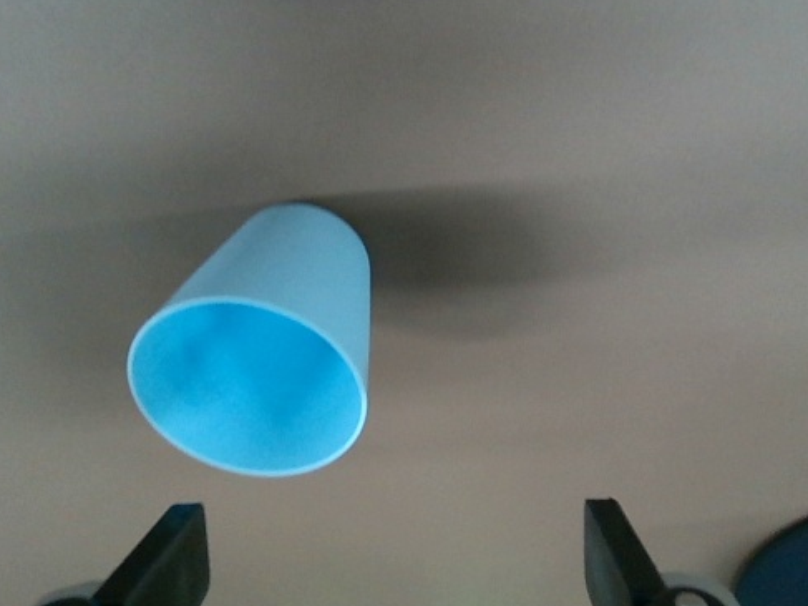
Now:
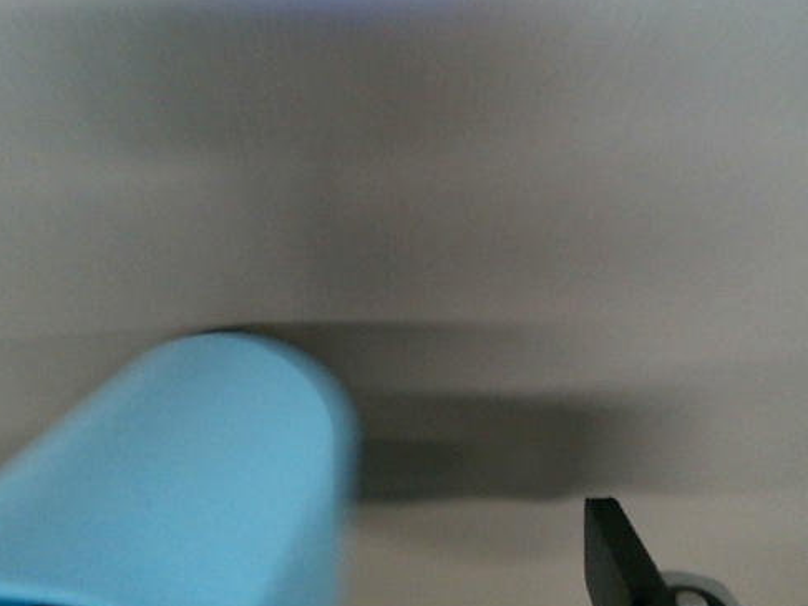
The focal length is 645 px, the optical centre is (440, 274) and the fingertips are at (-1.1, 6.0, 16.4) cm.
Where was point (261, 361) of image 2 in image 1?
[323, 218]
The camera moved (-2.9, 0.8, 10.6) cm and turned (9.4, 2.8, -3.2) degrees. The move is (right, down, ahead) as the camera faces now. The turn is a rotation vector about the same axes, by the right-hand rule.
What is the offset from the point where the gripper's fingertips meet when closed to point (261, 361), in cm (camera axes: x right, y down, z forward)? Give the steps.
In image 1: (323, 218)
Lens distortion: too large to triangulate
Depth: about 15.0 cm
Right of the camera = (x - centre x) * depth / focal length = (261 - 440) * 15.0 / 645 = -4.2 cm
Down from the camera = (y - centre y) * depth / focal length = (361 - 274) * 15.0 / 645 = 2.0 cm
Offset = (right, down, depth) - fingertips = (-4.2, 2.0, 15.0) - (-1.1, 6.0, 16.4) = (-3.1, -4.0, -1.4) cm
Is that point where the fingertips would close? no
